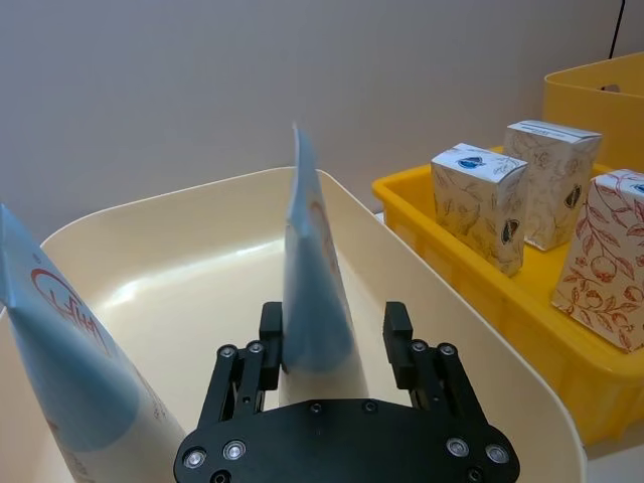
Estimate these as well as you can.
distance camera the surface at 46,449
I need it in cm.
23.2
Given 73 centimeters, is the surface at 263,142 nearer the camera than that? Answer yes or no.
yes
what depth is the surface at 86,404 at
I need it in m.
0.112
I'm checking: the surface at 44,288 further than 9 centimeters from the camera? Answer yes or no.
yes
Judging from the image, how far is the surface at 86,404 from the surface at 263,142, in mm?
300
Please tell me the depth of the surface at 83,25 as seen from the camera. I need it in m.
0.289
